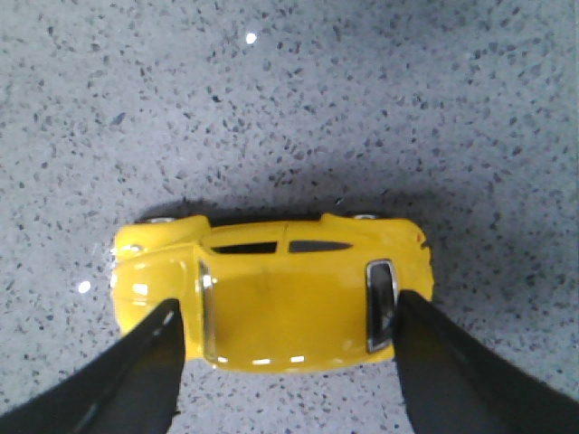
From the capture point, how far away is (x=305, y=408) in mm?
166

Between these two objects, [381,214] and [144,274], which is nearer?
[144,274]

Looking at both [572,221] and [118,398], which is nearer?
[118,398]

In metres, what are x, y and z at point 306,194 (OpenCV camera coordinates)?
(0.007, -0.004, 0.156)

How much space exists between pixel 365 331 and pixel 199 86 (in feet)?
0.317

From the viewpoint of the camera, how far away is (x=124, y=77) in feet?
0.508

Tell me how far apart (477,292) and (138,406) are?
0.394ft

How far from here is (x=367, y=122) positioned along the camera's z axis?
0.152 metres

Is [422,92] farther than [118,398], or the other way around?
[422,92]

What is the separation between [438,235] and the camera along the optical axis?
0.510 ft

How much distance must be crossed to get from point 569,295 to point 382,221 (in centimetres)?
7.5

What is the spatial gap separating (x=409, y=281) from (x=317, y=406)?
0.067 m

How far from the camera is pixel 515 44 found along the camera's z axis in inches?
5.76

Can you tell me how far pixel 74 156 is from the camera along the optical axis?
0.522 feet

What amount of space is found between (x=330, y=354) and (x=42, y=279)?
0.112 metres

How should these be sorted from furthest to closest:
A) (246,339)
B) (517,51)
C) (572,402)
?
(517,51)
(246,339)
(572,402)

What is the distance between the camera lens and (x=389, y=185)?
0.154m

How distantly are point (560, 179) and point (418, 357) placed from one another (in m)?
0.093

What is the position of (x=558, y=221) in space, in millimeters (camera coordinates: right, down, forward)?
(92, 5, 153)

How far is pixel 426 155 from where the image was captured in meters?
0.152

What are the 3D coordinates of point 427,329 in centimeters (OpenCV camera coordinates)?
(2.9, 2.5, 9.2)

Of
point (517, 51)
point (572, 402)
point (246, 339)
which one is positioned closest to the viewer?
point (572, 402)

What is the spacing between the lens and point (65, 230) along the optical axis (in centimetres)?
16.3
